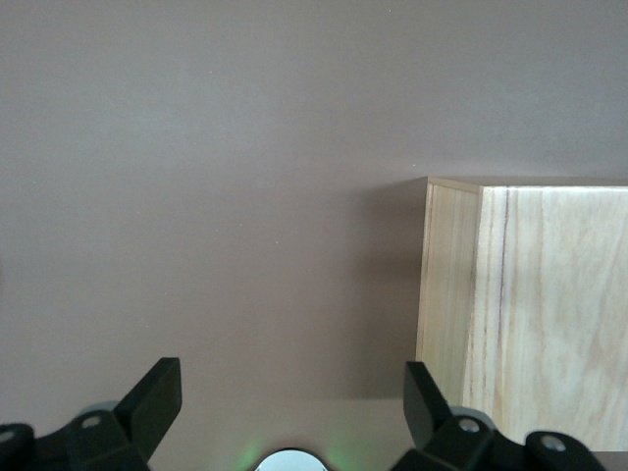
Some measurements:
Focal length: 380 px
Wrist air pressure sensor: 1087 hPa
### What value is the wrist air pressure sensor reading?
1087 hPa

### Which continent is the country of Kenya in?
Africa

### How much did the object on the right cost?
Can't tell from the photo.

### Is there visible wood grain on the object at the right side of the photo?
Yes, wood grain is visible on it.

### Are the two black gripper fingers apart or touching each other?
The two black fingers are apart.

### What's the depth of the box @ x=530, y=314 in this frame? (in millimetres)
I'd estimate 451 mm.

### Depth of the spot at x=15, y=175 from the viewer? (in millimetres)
Roughly 613 mm from the viewpoint.

